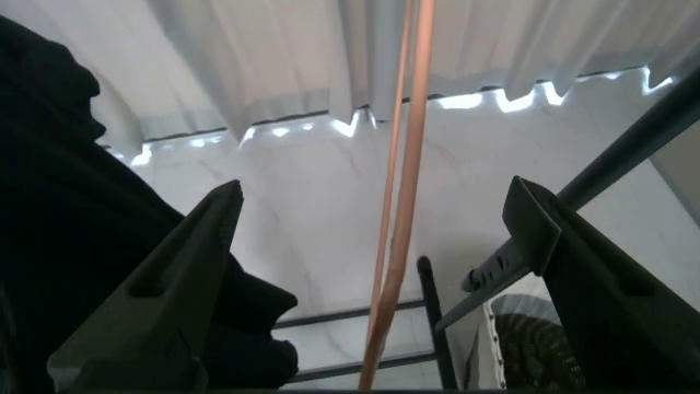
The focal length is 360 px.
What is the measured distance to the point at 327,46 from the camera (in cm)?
109.7

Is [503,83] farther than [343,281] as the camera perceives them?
Yes

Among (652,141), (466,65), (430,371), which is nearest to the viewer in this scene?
(652,141)

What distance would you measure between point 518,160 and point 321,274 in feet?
2.553

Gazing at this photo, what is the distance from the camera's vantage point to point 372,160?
1.247 metres

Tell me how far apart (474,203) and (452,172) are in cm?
12.8

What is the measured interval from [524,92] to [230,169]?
112.4 cm

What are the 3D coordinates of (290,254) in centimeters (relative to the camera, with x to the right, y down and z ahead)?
(-18.4, 18.3, 113.3)

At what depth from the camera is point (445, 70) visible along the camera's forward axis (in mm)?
1215

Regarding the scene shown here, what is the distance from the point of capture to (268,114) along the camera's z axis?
1.321 metres

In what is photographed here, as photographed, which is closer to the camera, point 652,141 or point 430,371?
point 652,141

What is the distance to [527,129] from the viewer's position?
126.8 centimetres

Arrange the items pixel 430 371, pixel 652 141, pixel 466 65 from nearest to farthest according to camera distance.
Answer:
pixel 652 141 < pixel 430 371 < pixel 466 65

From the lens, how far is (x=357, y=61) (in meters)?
1.066

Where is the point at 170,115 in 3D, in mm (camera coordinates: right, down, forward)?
(-633, -291, 1249)

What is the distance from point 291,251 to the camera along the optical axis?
3.728 feet

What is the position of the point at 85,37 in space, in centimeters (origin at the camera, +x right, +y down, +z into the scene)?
(-68.9, -41.9, 91.4)

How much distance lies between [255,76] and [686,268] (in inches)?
57.89

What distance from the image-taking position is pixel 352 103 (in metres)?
1.194

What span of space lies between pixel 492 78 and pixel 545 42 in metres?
0.200

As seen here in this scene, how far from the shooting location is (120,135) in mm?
1220

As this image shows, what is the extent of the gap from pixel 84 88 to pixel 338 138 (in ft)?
3.176

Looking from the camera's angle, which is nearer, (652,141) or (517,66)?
(652,141)
